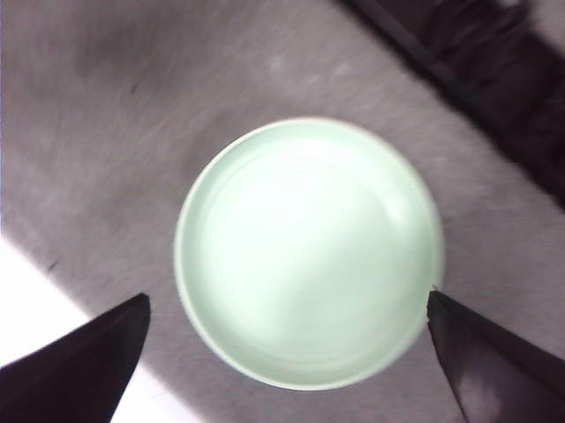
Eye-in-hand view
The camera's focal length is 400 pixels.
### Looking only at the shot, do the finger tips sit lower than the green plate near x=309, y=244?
yes

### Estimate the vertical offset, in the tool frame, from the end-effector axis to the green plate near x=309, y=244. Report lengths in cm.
down 7.3

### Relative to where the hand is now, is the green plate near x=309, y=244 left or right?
right

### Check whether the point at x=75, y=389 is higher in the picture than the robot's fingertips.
no

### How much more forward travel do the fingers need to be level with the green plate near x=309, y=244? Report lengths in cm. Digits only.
19.1

